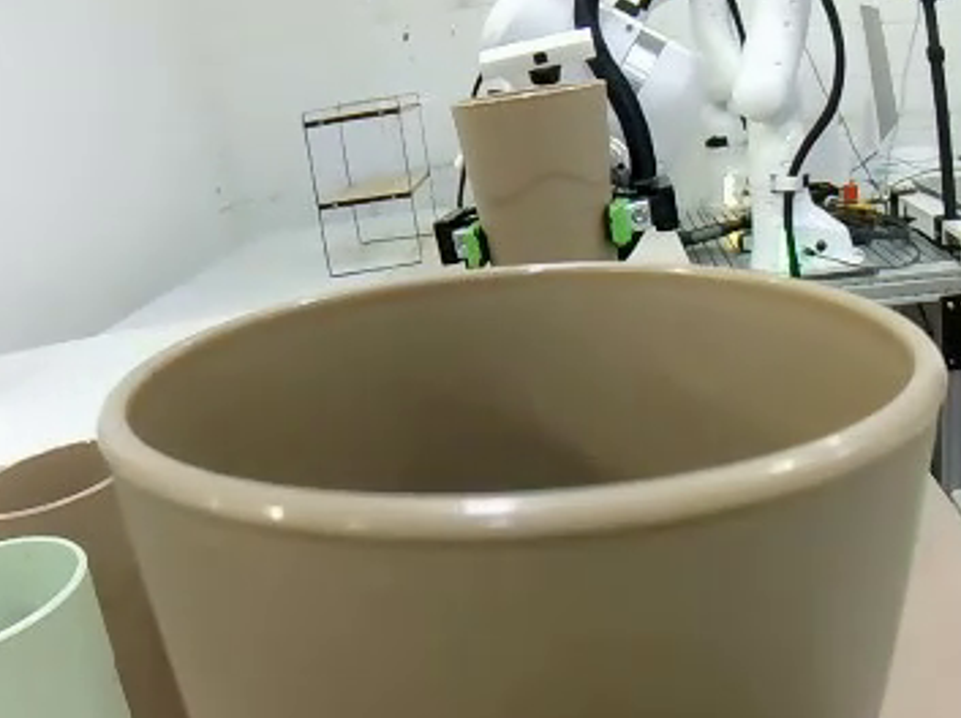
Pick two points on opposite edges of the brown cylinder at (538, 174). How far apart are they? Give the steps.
Actual size ≈ 7.4 cm
Edge pixels: (468, 180), (607, 170)
Size in the image = √((607 - 468)² + (180 - 170)²) = 139 px
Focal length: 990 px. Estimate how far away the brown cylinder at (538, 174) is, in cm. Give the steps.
Distance = focal length × actual size / size in the image = 990 × 7.4 / 139 = 52.7 cm
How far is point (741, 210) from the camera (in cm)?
239.7
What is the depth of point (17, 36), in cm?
206.2
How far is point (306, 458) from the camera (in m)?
0.125
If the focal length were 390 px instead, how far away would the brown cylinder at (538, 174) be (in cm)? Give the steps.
Distance = focal length × actual size / size in the image = 390 × 7.4 / 139 = 20.8 cm
